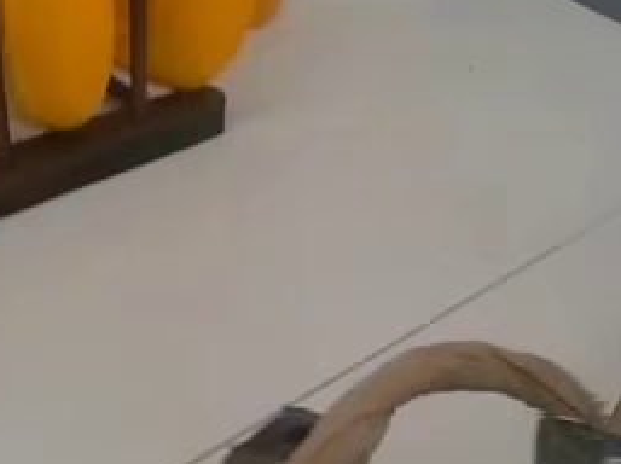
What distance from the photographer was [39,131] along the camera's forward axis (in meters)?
0.434

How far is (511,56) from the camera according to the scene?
60.7cm

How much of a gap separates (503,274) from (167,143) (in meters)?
0.166

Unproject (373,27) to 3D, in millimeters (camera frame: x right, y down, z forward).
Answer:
(39, -125, 614)

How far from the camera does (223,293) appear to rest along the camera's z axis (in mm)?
383

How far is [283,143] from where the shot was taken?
0.481 m

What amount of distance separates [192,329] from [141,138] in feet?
0.378

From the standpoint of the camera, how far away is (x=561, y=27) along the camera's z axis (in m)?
0.654

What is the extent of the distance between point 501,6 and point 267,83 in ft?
0.725

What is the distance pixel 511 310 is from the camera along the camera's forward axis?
15.50 inches

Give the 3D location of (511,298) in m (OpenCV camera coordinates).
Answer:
(0.085, 0.029, 0.401)

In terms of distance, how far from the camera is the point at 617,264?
0.431 metres

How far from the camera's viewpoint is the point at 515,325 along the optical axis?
0.387 metres

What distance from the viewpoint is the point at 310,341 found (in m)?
0.365

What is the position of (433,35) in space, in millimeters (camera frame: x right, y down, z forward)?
(77, -121, 616)

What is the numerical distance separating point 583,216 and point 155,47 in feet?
0.701
